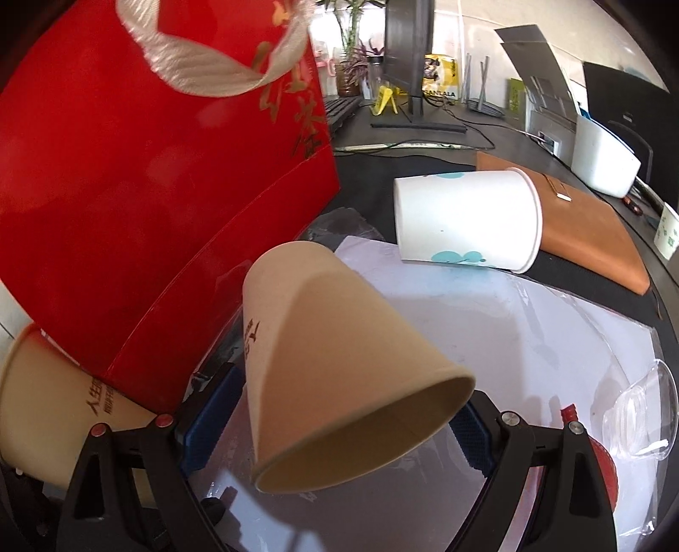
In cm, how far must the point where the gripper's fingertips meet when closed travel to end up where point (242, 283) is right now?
8.2

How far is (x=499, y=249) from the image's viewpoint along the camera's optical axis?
12.7 centimetres

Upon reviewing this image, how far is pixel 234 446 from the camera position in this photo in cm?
10.5

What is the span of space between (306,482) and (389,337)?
6.4 cm

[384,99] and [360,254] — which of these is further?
[384,99]

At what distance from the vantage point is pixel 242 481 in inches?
3.66

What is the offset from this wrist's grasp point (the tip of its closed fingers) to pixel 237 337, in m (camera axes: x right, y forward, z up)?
(-0.059, 0.017, 0.011)

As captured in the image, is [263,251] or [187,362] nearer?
[187,362]

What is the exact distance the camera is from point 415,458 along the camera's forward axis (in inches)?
3.67

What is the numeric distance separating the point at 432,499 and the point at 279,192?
205 mm

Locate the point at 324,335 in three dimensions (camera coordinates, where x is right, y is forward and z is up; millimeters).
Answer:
(-3, 69, -11)

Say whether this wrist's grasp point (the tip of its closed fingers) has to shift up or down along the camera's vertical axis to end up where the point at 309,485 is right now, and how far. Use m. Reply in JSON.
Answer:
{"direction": "down", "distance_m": 0.035}

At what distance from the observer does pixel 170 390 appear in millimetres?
118

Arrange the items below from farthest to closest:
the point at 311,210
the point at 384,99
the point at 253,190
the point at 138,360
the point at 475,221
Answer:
the point at 384,99 → the point at 311,210 → the point at 253,190 → the point at 475,221 → the point at 138,360

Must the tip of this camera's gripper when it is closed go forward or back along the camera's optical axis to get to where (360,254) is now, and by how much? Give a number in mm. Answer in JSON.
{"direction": "forward", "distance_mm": 49}

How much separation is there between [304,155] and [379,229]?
87mm

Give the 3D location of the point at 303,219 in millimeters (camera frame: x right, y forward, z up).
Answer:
(-26, 211, 62)

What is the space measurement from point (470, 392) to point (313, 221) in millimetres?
189

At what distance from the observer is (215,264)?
0.455 ft

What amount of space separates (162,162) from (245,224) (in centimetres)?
7.2

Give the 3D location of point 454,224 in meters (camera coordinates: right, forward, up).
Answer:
(0.065, 0.127, 0.038)

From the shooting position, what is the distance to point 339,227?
0.202 metres

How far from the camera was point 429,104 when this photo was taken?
0.586 meters

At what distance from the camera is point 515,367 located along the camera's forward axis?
11.0 centimetres

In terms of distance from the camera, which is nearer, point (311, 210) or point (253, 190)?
point (253, 190)

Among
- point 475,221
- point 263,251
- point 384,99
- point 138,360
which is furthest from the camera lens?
point 384,99

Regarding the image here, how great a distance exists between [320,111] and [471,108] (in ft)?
2.507
